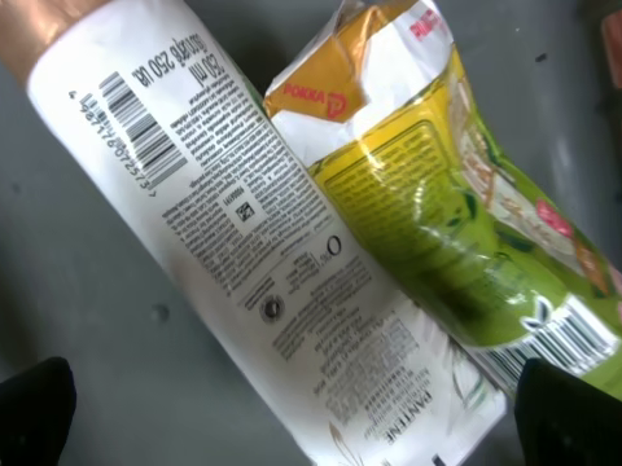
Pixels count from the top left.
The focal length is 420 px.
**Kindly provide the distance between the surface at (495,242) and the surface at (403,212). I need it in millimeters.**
25 millimeters

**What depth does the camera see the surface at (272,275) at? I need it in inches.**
4.3 inches

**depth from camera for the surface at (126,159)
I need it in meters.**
0.097 meters

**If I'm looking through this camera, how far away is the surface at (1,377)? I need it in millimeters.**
133 millimeters

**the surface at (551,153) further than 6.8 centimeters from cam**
Yes

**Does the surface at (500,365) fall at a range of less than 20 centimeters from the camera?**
Yes

